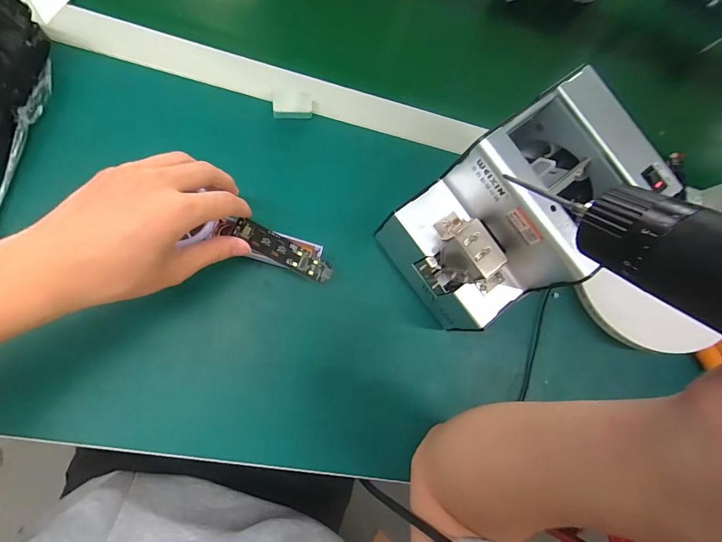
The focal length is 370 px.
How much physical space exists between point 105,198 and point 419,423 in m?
0.324

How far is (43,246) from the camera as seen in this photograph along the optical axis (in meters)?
0.214

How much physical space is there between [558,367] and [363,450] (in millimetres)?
225

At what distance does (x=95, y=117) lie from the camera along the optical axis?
357 millimetres

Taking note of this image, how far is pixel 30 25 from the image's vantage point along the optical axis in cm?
31.8

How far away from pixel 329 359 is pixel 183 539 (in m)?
0.193

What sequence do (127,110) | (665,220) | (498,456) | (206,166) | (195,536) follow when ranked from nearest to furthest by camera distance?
(665,220) → (498,456) → (206,166) → (195,536) → (127,110)

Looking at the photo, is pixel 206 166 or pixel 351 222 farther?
pixel 351 222

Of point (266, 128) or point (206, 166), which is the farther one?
point (266, 128)

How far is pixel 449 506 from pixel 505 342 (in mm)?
179

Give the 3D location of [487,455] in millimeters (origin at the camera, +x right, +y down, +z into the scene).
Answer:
(76, 111, 223)

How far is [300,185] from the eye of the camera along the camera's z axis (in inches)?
15.24

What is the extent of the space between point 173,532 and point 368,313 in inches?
10.08

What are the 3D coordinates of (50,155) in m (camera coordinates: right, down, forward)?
(-0.284, -0.105, 0.337)

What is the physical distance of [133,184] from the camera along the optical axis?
235mm

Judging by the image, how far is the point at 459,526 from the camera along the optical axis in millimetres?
270

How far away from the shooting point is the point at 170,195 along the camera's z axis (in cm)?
23.7

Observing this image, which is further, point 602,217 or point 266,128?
point 266,128

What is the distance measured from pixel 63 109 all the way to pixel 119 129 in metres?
0.048

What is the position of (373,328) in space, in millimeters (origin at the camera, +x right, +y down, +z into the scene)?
(13, 60, 385)

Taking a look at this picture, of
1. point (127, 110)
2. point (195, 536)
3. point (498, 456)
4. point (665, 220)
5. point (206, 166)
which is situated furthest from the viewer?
point (127, 110)

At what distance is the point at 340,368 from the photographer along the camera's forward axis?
376 mm

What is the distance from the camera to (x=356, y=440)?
362 millimetres
